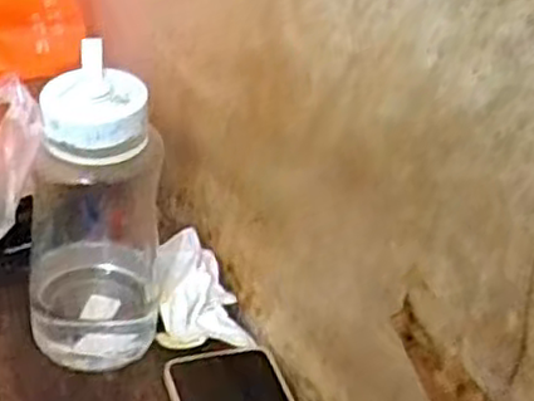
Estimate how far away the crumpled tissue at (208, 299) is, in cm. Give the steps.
Edge pixels: (191, 227), (191, 348)
Real size ≈ 9.1 cm
Apparent size = 348 − 227 = 121 px
Focal length ≈ 880 px
Depth = focal length × real size / apparent size = 880 × 9.1 / 121 = 66.2 cm
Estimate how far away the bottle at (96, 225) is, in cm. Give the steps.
Edge pixels: (100, 37), (87, 372)
Real size ≈ 22.9 cm
Apparent size = √((100 − 87)² + (372 − 37)²) = 335 px
Depth = focal length × real size / apparent size = 880 × 22.9 / 335 = 60.2 cm
